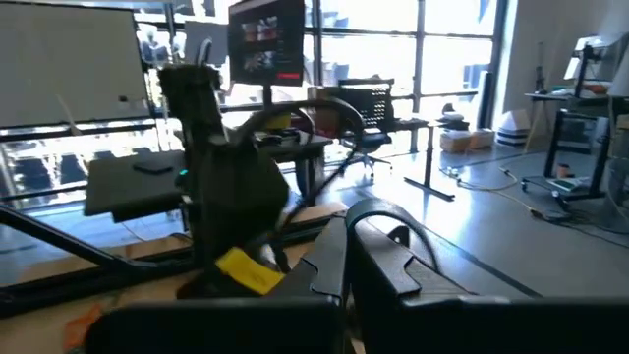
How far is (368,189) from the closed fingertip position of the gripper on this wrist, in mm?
3470

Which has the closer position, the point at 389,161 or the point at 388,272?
the point at 388,272

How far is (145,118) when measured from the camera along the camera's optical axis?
2.887 meters

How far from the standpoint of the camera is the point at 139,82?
277.2 cm

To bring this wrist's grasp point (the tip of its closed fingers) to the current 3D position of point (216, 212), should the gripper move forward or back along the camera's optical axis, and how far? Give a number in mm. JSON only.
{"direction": "forward", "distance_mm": 108}

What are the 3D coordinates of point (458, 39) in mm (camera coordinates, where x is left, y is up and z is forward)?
(-2042, 2039, 4686)

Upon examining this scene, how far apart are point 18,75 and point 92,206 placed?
250.4 centimetres

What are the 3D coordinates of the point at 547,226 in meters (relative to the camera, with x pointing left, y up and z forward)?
(-1.865, -0.400, 2.592)

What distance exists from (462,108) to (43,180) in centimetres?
533.7

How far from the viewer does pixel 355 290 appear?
0.092 m

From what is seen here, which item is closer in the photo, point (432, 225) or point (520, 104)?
point (432, 225)

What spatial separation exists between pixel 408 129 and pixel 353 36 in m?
1.906

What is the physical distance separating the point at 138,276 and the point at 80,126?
2.854 metres

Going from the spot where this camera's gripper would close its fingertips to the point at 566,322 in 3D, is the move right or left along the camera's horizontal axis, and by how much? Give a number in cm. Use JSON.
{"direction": "right", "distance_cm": 1.6}

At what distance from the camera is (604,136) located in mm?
2650

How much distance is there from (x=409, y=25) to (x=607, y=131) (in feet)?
8.785

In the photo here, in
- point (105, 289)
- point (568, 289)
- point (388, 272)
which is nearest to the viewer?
point (388, 272)

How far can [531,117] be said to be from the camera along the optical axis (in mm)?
4816

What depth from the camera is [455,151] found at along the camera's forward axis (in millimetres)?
4736

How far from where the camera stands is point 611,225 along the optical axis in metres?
2.532

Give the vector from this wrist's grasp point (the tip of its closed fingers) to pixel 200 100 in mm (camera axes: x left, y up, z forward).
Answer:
(152, 109, 265)

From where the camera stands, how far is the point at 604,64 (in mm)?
2522

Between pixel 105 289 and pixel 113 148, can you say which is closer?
pixel 105 289

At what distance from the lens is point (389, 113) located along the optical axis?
101.80 inches

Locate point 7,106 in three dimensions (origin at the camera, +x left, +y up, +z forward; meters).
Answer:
(2.417, 0.549, 2.443)

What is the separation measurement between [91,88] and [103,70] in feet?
0.588

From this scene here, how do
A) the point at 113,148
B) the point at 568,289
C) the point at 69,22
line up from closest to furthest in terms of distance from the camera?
1. the point at 568,289
2. the point at 69,22
3. the point at 113,148
